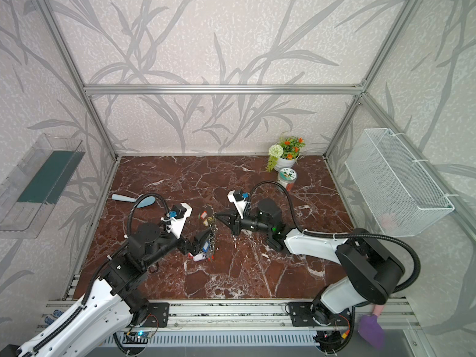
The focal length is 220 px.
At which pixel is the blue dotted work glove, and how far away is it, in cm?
(57, 313), 75.4 cm
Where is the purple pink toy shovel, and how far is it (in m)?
(369, 328), 0.718 m
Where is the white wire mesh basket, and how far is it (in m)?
(399, 204), 0.789 m
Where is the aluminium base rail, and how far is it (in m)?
(199, 323), 0.741 m
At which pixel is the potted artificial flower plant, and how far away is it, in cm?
(284, 153), 106.6 cm
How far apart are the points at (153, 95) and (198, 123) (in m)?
0.252
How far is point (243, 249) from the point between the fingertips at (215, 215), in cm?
21.8
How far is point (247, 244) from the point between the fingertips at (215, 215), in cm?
22.5
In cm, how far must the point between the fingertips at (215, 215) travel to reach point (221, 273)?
23.0
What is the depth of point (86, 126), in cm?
103.6
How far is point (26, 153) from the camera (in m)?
0.692
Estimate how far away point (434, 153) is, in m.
0.692
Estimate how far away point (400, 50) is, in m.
0.808
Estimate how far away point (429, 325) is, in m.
0.700
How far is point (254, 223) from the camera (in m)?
0.738
